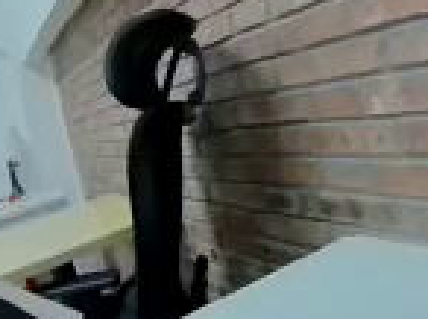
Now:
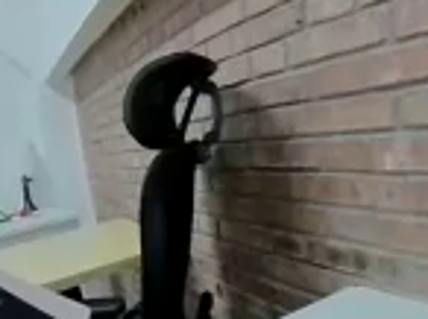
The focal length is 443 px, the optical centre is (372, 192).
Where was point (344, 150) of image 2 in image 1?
[332, 98]
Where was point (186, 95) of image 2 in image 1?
[167, 57]
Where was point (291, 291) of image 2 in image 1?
[286, 247]
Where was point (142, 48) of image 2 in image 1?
[119, 16]
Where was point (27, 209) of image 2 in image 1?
[15, 193]
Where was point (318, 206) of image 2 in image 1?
[308, 158]
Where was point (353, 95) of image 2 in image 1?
[338, 40]
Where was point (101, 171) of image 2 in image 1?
[86, 149]
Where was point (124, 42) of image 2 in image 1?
[101, 13]
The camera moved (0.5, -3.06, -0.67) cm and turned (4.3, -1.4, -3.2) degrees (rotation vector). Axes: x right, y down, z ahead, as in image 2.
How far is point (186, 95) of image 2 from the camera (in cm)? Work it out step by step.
In image 1: (167, 57)
Lens distortion: too large to triangulate
Depth by eye ≈ 75.9 cm
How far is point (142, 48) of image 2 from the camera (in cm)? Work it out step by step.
In image 1: (119, 16)
Lens distortion: too large to triangulate
Depth by eye ≈ 117.3 cm
